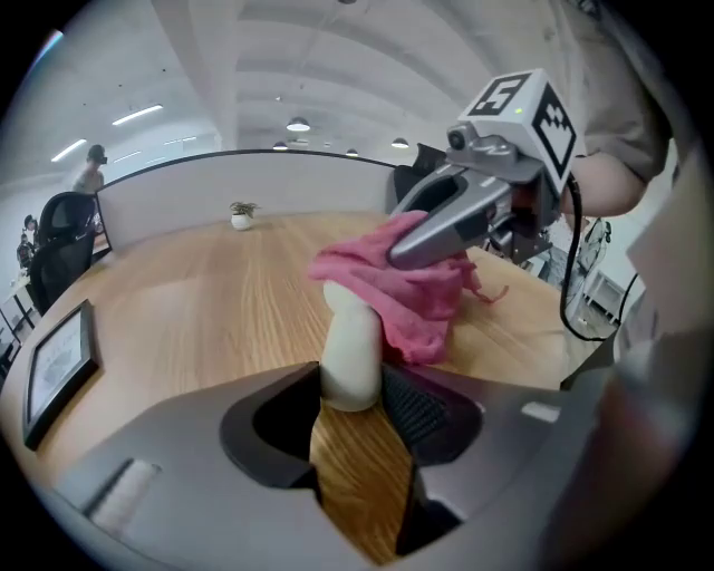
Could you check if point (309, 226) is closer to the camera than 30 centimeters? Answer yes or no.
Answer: No.
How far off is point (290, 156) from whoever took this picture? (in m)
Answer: 0.520
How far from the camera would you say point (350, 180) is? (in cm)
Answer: 68.0
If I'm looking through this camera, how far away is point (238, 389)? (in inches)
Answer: 2.2
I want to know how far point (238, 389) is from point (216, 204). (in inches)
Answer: 26.9
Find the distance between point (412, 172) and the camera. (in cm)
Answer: 74.6
